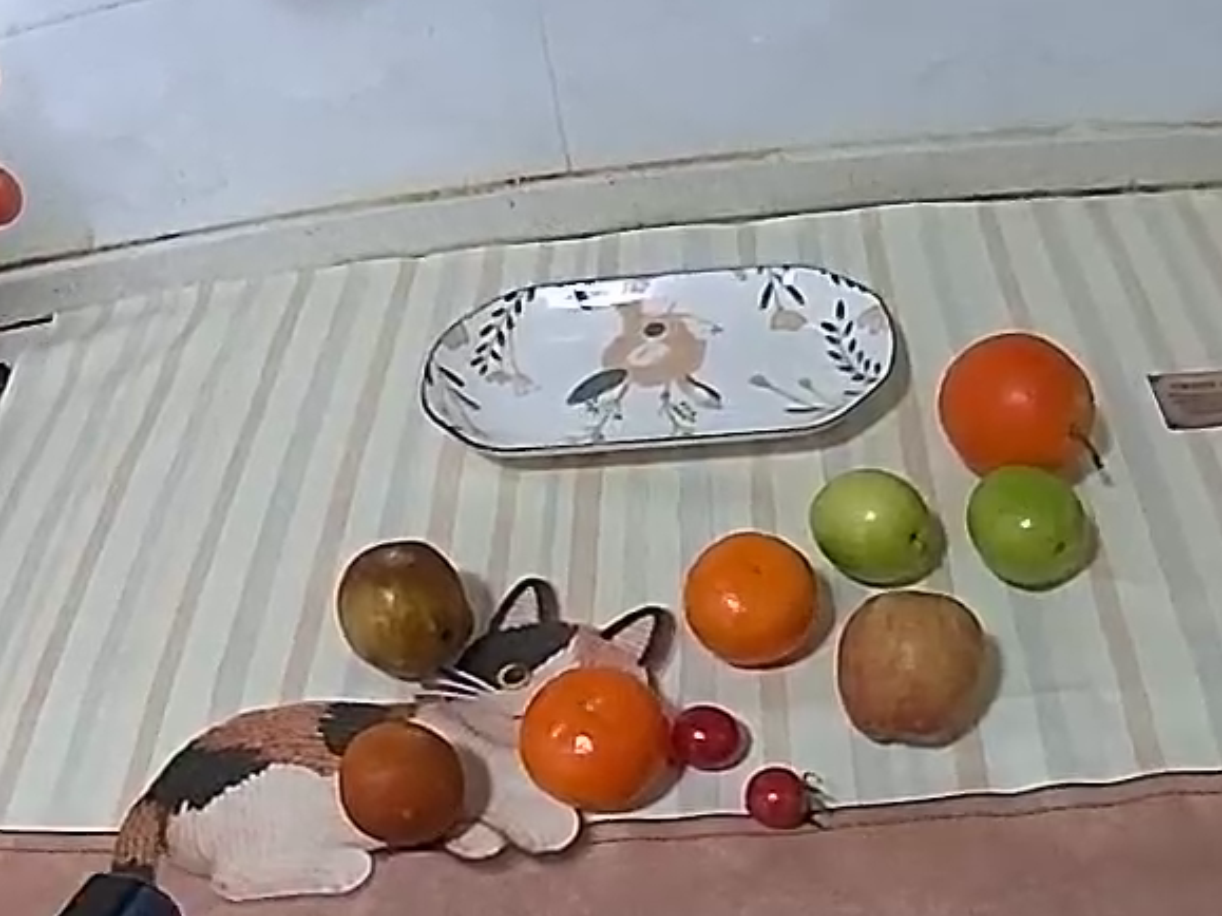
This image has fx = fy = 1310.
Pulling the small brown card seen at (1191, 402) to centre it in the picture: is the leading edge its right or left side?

left

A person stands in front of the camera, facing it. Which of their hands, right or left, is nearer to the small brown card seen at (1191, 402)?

left

